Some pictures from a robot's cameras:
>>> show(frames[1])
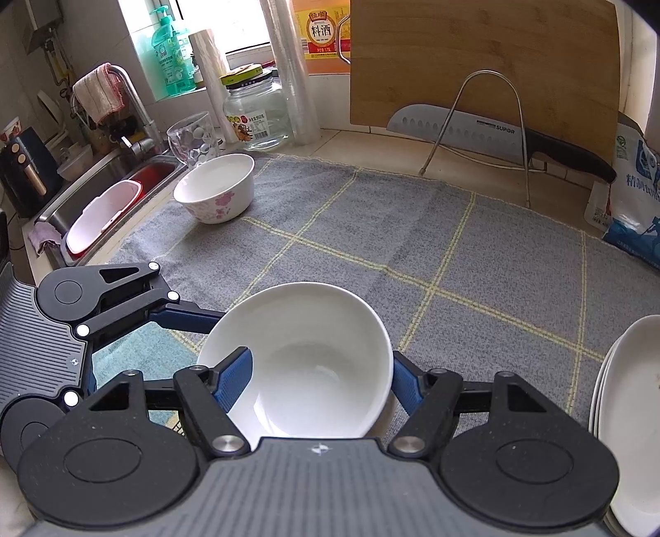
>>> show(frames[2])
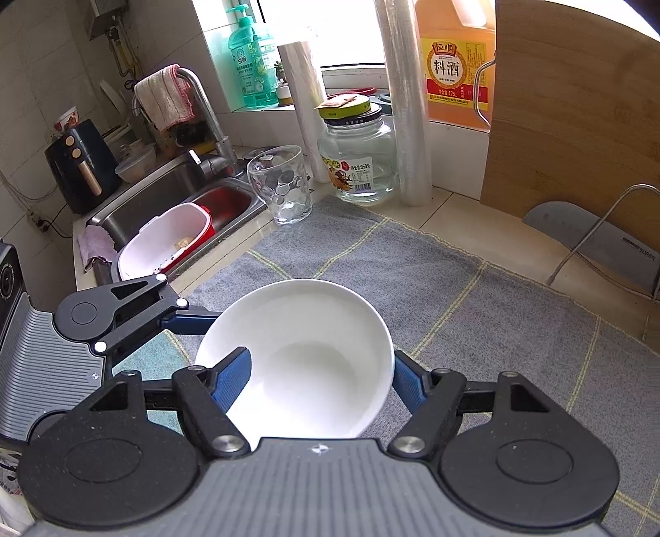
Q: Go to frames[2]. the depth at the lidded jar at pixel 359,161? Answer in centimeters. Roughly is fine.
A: ~38 cm
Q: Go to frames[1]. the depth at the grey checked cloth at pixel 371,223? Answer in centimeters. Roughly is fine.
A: ~32 cm
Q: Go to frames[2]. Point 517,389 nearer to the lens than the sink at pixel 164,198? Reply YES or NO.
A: YES
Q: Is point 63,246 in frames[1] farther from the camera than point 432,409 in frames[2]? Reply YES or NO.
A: YES
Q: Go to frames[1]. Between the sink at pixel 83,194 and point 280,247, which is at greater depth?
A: the sink at pixel 83,194
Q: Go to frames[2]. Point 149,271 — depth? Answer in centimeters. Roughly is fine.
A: ~57 cm
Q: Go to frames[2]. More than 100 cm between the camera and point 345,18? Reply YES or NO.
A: NO
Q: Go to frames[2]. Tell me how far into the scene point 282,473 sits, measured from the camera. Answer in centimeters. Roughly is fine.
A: ~5 cm
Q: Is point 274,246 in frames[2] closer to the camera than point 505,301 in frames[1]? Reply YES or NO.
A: NO
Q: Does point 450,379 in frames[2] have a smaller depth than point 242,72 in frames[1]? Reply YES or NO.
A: YES
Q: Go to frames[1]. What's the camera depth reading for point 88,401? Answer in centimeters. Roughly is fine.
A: ~6 cm
